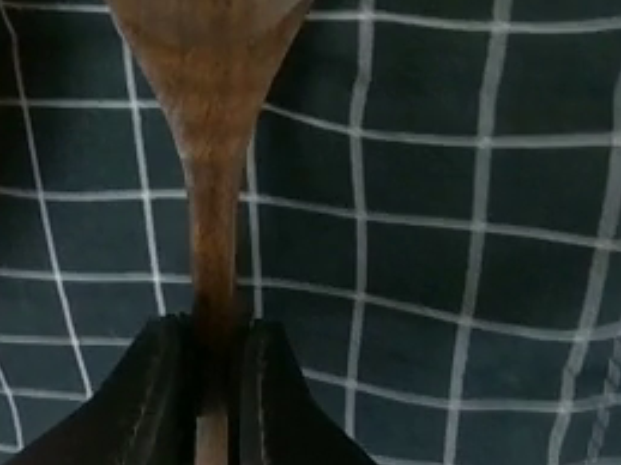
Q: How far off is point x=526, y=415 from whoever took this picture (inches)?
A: 6 in
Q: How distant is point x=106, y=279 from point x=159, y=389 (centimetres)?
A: 5 cm
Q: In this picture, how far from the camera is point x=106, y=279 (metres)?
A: 0.16 m
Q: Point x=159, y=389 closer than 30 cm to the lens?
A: yes
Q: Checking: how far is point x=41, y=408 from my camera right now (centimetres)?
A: 18 cm
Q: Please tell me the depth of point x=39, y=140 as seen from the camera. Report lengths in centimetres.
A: 14 cm
